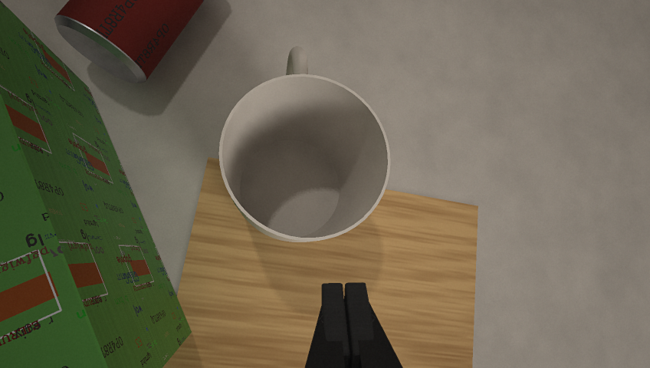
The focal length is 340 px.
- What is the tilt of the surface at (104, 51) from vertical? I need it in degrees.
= 1
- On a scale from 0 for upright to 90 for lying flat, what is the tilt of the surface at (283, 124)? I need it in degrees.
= 4
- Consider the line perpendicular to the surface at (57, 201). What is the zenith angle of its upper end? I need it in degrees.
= 90
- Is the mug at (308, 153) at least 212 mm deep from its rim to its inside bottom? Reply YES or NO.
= NO.
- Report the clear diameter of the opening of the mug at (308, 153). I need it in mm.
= 93
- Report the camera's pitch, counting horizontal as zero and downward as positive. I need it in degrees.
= 74
